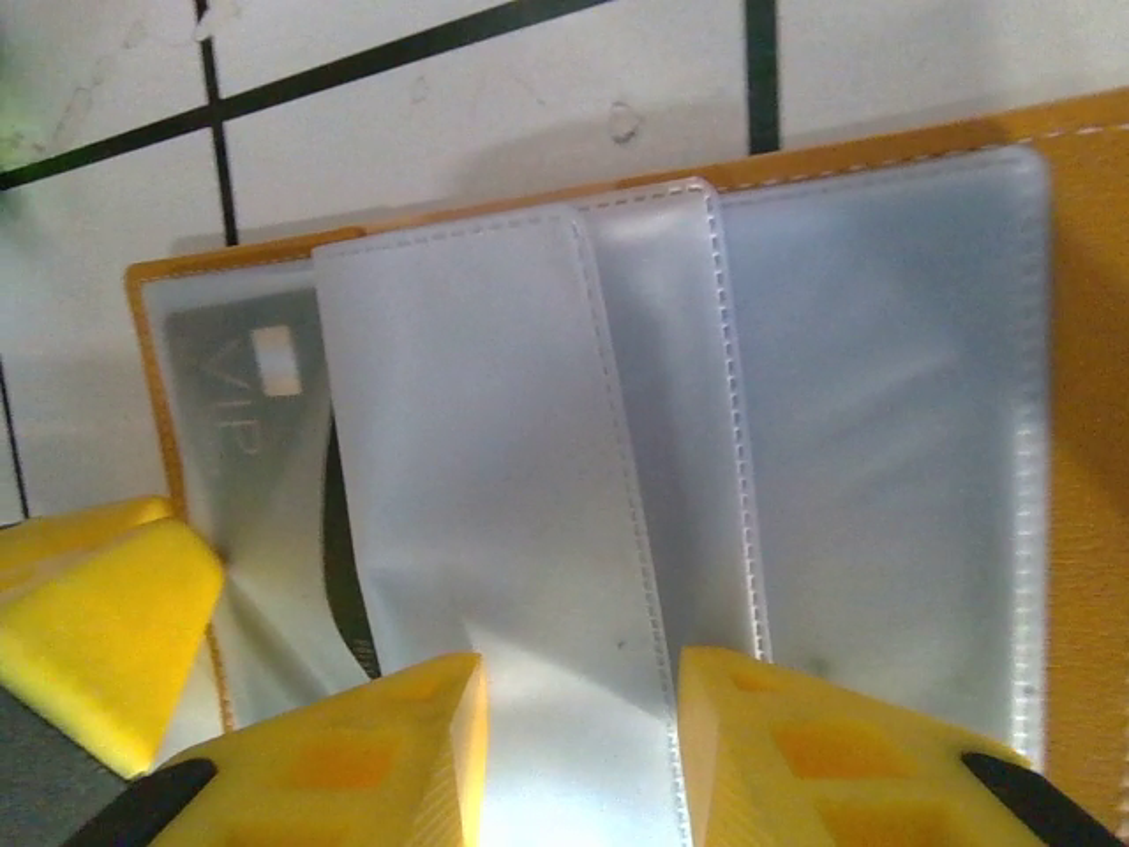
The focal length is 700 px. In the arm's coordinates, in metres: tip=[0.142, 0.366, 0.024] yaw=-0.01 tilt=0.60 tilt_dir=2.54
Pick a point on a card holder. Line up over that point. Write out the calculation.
Card holder: at (500, 530)
Where the gripper would land: (601, 667)
Gap right in the picture ≈ -0.015 m
Gap up in the picture ≈ 0.019 m
Picture right, in the arm's axes = (cos(yaw), sin(yaw)) = (cos(-0.01), sin(-0.01)) = (1.000, -0.010)
Picture up, in the arm's axes = (-sin(yaw), cos(yaw)) = (0.010, 1.000)
Move = gap right · picture right + gap up · picture up = -0.015 · (1.000, -0.010) + 0.019 · (0.010, 1.000) = (-0.015, 0.019) m
Target = tip + move = (0.142, 0.366) + (-0.015, 0.019) = (0.127, 0.385) m
Distance to move = √((-0.015)² + 0.019²) = 0.024 m
Lined up to begin with (within 0.02 m)? 0.024 ≥ 0.02, so no
